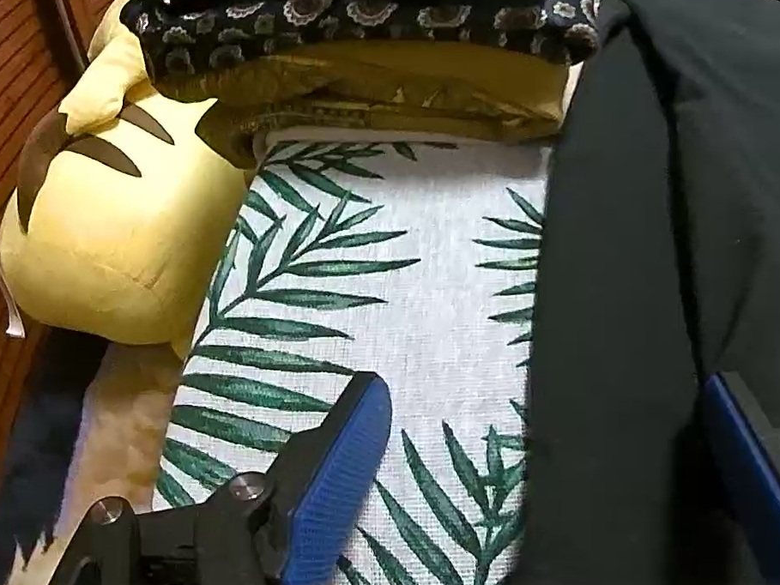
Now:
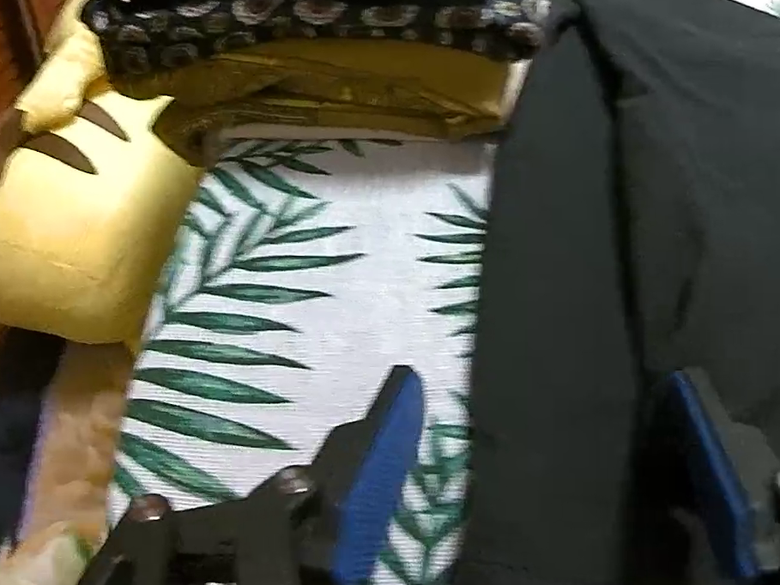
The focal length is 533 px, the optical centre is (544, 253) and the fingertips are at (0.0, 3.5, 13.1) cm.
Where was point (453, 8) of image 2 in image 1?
[509, 9]
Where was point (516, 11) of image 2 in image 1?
[572, 12]
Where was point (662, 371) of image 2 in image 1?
[708, 377]
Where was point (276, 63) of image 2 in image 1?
[326, 64]
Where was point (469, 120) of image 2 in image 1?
[526, 123]
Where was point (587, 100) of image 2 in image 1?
[642, 103]
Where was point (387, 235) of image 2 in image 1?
[442, 240]
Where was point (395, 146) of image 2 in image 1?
[449, 149]
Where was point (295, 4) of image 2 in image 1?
[346, 5]
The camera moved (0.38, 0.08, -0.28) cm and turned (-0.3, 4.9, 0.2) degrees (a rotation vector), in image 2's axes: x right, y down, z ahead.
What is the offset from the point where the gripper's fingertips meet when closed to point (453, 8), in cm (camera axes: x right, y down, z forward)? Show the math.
Match in image 1: (509, 9)
Lens distortion: too large to triangulate
Depth by eye ≈ 14.3 cm
Right of the camera ≈ -2.7 cm
Down from the camera ≈ -7.2 cm
Offset = (right, down, depth) - fingertips = (-2.7, -7.2, 14.3) - (0.0, 3.5, 13.1) = (-2.7, -10.7, 1.2) cm
Between the fingers? no
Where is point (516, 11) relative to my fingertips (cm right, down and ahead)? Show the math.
Match in image 1: (572, 12)
Lens distortion: too large to triangulate
Depth by eye ≈ 15.6 cm
Right of the camera ≈ -0.9 cm
Down from the camera ≈ -7.6 cm
Offset = (right, down, depth) - fingertips = (-0.9, -7.6, 15.6) - (0.0, 3.5, 13.1) = (-0.9, -11.1, 2.5) cm
Between the fingers? no
